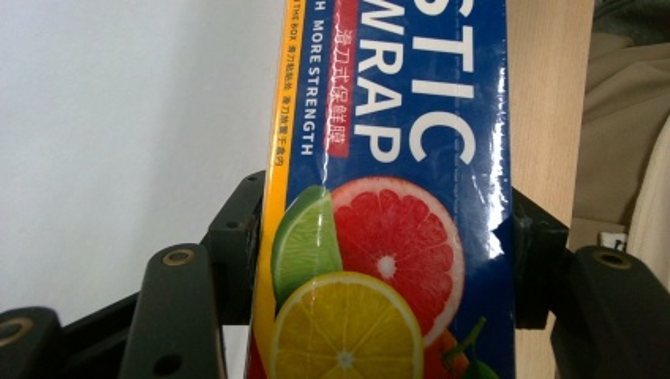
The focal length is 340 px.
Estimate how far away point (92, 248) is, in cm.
16.7
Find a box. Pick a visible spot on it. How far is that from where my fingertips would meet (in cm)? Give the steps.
Where the fingertips would meet: at (365, 195), depth: about 11.2 cm
Box: at (395, 158), depth: about 7.8 cm
Forward = object depth - fingertip depth = 7.8 - 11.2 = -3.4 cm
Right of the fingertips: about 0.4 cm
Down from the fingertips: about -0.9 cm
Straight-line distance = sqrt(forward^2 + right^2 + down^2) = sqrt((-3.4)^2 + 0.4^2 + (-0.9)^2) = 3.5 cm
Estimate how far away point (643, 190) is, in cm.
20.1
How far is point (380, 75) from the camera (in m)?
0.082
